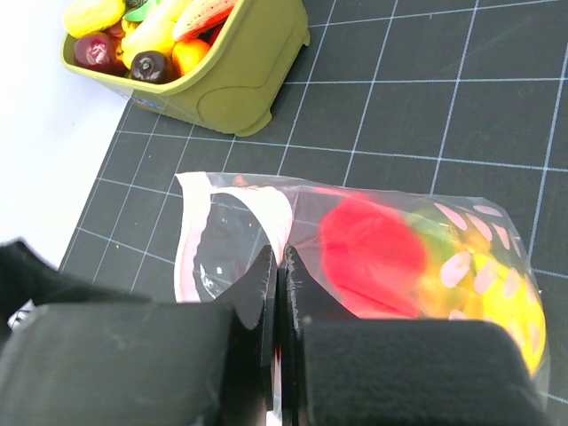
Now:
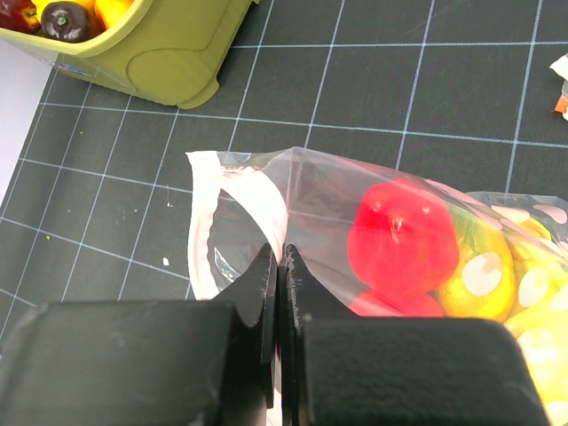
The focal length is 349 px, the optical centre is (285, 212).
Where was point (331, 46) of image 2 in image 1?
[372, 82]
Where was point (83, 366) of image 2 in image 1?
on the gripper
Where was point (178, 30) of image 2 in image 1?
[241, 71]
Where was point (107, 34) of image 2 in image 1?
[186, 76]
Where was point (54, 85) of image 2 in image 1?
[129, 116]
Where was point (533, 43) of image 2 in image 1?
[563, 78]
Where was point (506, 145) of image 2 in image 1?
[536, 172]
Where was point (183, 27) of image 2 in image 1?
[245, 68]
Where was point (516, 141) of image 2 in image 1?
[546, 168]
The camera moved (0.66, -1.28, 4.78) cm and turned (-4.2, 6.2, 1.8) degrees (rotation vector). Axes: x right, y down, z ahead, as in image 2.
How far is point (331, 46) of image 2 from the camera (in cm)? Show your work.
Same point in image 1: (372, 82)
Lens distortion: small
With the camera's turn undone = (372, 82) rotated by (4.2, -6.2, -1.8) degrees = (330, 53)
Parallax in y = 53 - 46 = 7 px, too small to triangulate
Depth ~ 43.0 cm
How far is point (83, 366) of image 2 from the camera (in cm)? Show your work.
Same point in image 1: it moves with the camera, so can't triangulate
Depth ~ 3.1 cm
